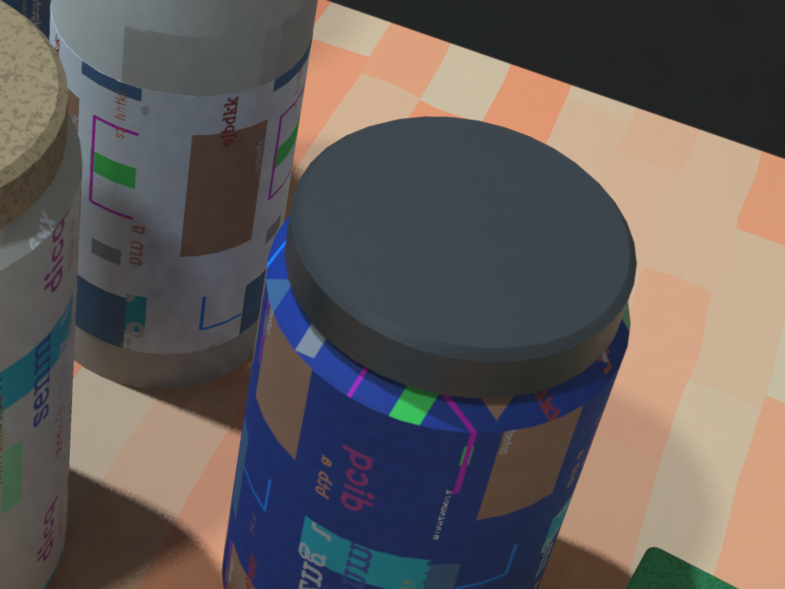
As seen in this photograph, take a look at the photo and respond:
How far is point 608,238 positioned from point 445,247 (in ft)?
0.120

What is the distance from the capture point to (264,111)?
0.444 meters

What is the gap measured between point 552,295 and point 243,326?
16.0cm

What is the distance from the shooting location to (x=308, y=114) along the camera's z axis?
602 mm

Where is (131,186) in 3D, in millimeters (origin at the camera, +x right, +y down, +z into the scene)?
(-67, -28, 451)

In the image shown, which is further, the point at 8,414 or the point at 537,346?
the point at 8,414

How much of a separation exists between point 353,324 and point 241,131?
10.6 cm

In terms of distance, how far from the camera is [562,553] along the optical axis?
48.7 centimetres

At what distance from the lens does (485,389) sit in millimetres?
356

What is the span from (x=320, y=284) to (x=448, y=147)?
0.053m

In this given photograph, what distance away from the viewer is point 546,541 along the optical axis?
16.24 inches

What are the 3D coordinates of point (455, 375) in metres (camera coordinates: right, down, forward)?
(0.013, 0.016, 0.352)

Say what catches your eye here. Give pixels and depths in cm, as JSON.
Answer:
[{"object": "jar", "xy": [428, 363], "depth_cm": 35.1}]

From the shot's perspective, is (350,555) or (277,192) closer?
(350,555)

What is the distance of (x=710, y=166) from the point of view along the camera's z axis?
61.7 cm

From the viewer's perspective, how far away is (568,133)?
61.7 centimetres

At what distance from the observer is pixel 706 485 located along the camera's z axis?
20.19 inches

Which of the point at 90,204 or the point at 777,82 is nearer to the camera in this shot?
the point at 90,204
